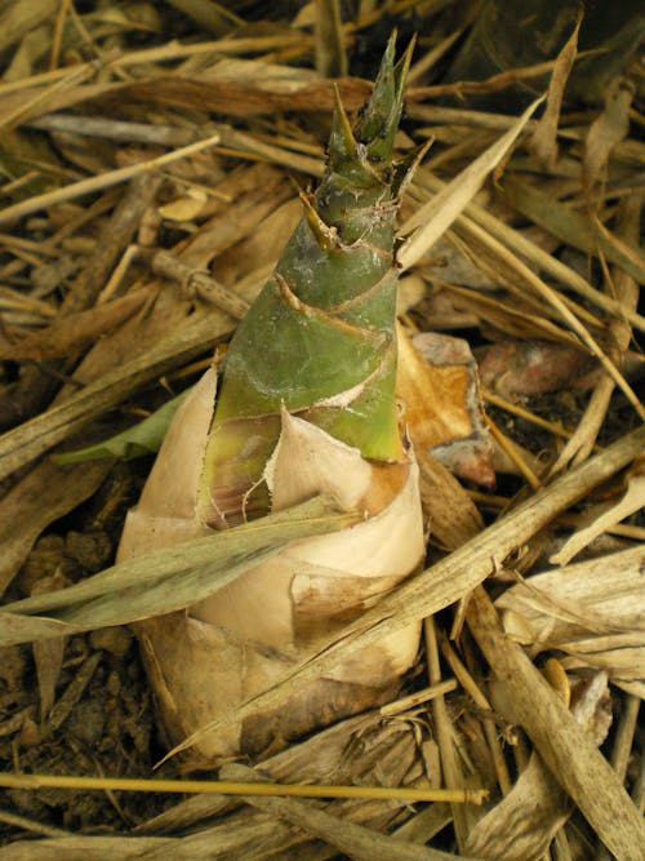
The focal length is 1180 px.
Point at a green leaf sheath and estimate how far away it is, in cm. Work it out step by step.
Position in the image: (320, 316)
Edge pixels: (250, 514), (409, 53)
Apparent size = √((409 - 250)² + (514 - 53)²) = 488 px
True size ≈ 12.9 cm
Distance = focal length · true size / apparent size = 1180 · 12.9 / 488 = 31.2 cm
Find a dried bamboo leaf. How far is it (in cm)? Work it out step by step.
Position in the image: (456, 196)
Edge pixels: (399, 261), (542, 100)
Apparent size = √((542 - 399)² + (261 - 100)²) = 215 px
True size ≈ 7.7 cm
Distance = focal length · true size / apparent size = 1180 · 7.7 / 215 = 42.3 cm
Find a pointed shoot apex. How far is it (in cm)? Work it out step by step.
Position in the image: (385, 103)
Edge pixels: (373, 159), (395, 30)
Apparent size = √((395 - 373)² + (159 - 30)²) = 131 px
True size ≈ 3.2 cm
Distance = focal length · true size / apparent size = 1180 · 3.2 / 131 = 28.8 cm
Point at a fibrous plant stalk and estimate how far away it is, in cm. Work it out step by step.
Position in the image: (296, 457)
Edge pixels: (234, 751), (388, 44)
Apparent size = √((388 - 234)² + (751 - 44)²) = 724 px
True size ≈ 19.9 cm
Distance = focal length · true size / apparent size = 1180 · 19.9 / 724 = 32.4 cm
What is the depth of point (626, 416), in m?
0.45
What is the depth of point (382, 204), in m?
0.30
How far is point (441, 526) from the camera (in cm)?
39.4
